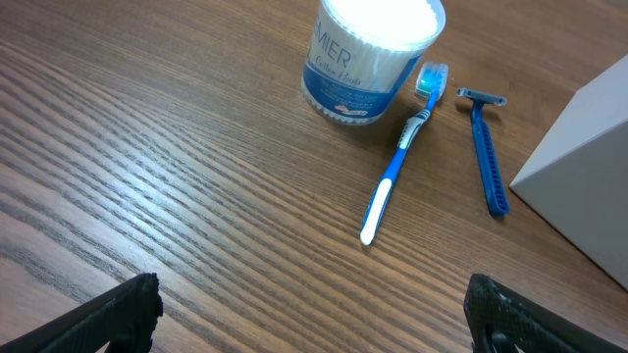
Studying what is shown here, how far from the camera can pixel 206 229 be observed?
0.619 ft

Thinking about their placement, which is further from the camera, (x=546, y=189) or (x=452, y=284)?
(x=546, y=189)

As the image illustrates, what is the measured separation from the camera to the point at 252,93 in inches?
9.59

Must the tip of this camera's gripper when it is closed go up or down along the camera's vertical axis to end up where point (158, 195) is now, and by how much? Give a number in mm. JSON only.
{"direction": "up", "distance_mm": 23}

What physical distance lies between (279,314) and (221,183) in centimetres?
8.7

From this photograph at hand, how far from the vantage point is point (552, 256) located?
9.12 inches

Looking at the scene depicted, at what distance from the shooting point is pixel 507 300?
0.075 metres

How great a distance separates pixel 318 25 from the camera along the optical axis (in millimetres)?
197

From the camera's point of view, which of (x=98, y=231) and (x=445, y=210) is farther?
(x=445, y=210)

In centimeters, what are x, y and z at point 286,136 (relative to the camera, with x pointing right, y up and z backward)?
(-2.1, 2.9, -23.1)

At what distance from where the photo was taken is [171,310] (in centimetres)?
16.5

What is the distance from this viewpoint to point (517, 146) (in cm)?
28.0

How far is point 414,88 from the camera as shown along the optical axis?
0.286 metres

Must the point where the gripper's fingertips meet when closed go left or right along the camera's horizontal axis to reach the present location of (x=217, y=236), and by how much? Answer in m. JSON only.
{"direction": "left", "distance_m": 0.057}

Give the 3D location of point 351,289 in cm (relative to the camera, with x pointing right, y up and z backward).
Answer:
(2.2, -6.7, -19.0)

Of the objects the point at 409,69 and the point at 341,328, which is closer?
the point at 341,328

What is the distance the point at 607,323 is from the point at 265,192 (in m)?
0.248

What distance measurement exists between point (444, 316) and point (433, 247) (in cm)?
4.3

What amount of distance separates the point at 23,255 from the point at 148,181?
2.73 inches

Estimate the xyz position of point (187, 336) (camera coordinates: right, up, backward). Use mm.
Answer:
(-65, -82, -162)

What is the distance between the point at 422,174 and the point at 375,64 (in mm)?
93

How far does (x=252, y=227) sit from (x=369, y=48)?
0.419 feet

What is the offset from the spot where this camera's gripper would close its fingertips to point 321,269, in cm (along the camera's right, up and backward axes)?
(0.5, -2.2, -9.7)

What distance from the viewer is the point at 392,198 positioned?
226 mm

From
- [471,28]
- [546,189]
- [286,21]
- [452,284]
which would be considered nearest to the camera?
[452,284]

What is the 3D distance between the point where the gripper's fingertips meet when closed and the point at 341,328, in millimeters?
99

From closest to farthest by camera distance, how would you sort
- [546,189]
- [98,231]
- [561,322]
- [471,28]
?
[561,322] → [98,231] → [546,189] → [471,28]
